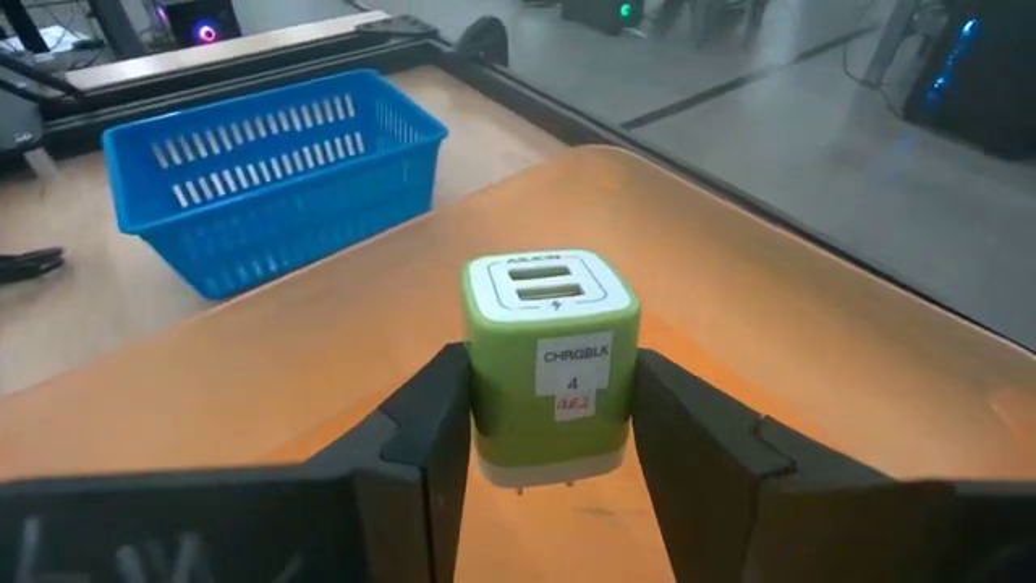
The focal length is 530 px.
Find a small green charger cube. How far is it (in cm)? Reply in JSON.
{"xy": [552, 305], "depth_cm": 9.3}
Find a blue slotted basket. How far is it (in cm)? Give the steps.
Location: (332, 172)
Opposite edges: (118, 224), (438, 149)
Apparent span = √((438 - 118)² + (224 - 149)²) = 329 px
Real span ≈ 14.4 cm
Distance from the camera = focal length · real span / apparent span = 530 · 14.4 / 329 = 23.2 cm
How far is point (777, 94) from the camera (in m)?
2.48
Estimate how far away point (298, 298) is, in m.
0.18
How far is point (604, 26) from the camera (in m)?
3.09
